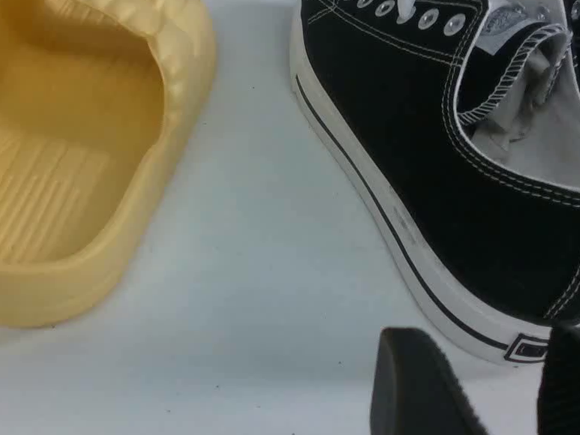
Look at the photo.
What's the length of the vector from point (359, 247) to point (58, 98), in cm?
15.5 cm

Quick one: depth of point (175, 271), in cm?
26.8 cm

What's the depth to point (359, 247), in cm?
29.6 cm

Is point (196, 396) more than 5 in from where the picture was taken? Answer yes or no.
Yes

